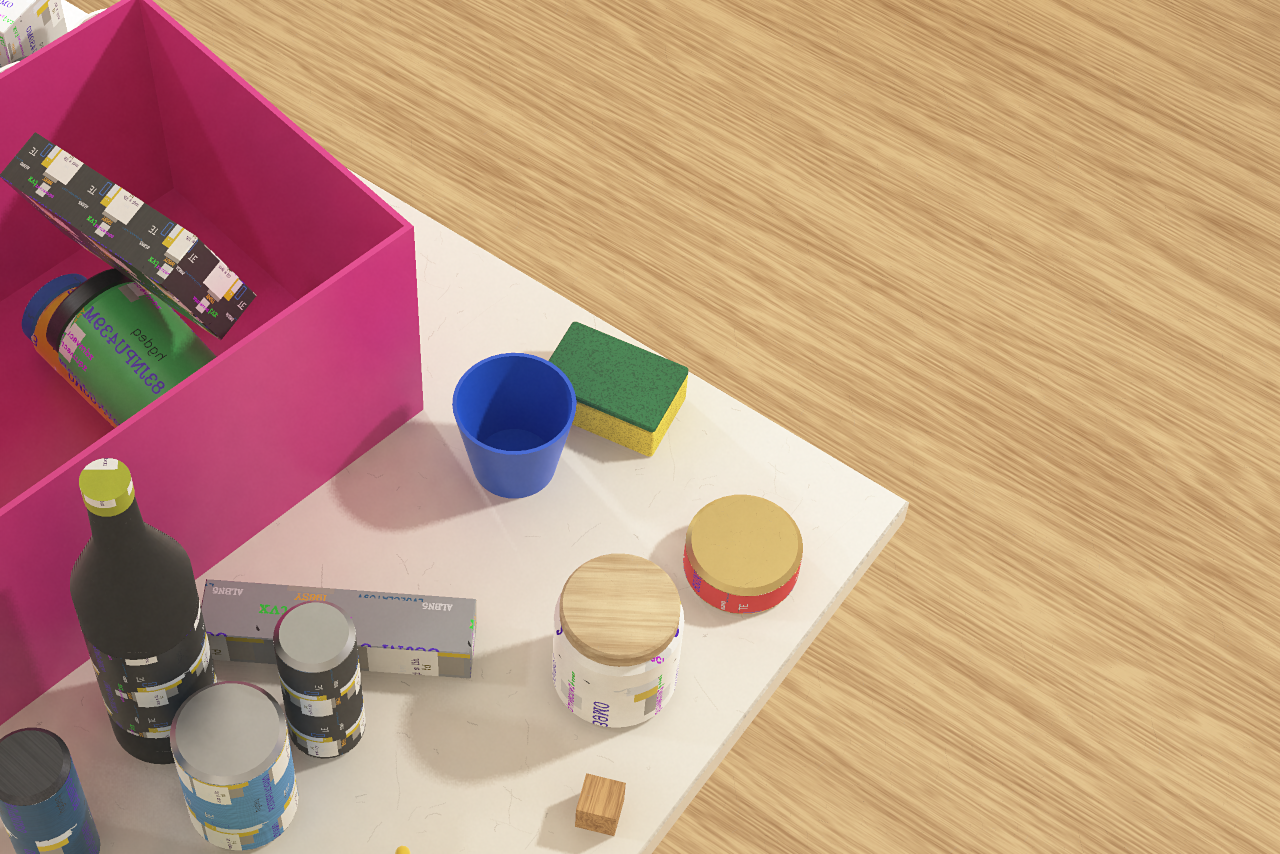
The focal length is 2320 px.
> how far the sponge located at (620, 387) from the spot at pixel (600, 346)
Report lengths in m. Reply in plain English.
Roughly 0.04 metres.
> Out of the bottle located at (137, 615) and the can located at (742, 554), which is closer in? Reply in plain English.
The bottle sits closer.
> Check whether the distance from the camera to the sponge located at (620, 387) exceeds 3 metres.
no
